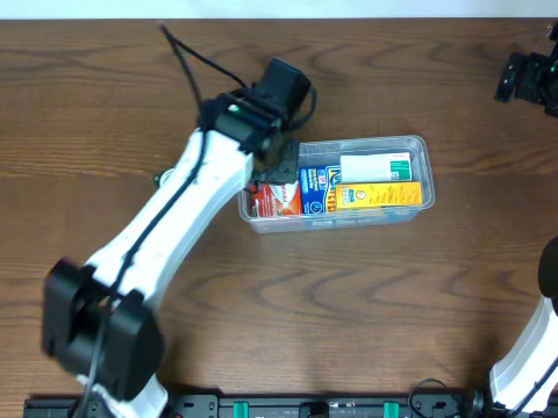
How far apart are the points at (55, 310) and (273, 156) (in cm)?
26.8
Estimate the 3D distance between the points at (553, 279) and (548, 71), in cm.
30.1
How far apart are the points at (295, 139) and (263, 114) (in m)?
0.17
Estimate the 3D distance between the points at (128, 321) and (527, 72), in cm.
60.4
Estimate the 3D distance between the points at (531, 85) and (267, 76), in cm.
36.9
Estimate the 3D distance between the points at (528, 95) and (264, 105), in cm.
37.0
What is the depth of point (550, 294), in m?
0.53
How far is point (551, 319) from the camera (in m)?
0.56
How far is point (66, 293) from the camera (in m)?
0.43
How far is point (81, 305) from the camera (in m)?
0.48
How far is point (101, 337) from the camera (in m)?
0.47
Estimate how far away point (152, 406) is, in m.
0.66
